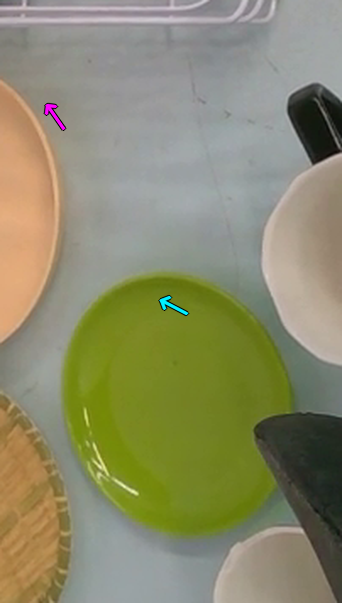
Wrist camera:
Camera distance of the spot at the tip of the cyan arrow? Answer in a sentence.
I'd say 43.8 centimetres.
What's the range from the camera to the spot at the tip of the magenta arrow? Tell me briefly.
47.2 centimetres.
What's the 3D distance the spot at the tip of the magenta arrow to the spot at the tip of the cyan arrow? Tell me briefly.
Somewhere around 15.3 centimetres.
